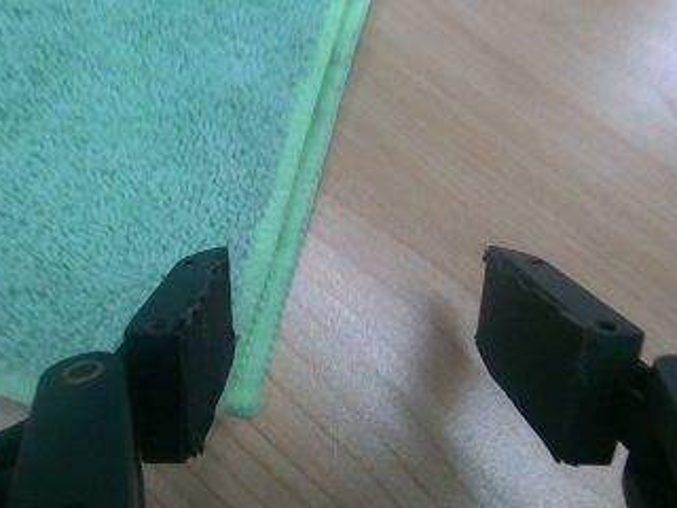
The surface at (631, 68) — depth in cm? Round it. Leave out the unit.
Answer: 16
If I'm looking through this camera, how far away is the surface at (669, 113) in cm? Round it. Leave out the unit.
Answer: 15
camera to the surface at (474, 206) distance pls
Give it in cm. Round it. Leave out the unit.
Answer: 13
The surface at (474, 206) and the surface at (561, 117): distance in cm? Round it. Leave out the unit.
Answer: 5
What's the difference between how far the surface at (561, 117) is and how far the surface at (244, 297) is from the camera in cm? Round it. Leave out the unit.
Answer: 4
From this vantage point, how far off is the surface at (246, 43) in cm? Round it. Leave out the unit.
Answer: 14
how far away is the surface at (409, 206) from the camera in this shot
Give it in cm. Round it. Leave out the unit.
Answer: 13
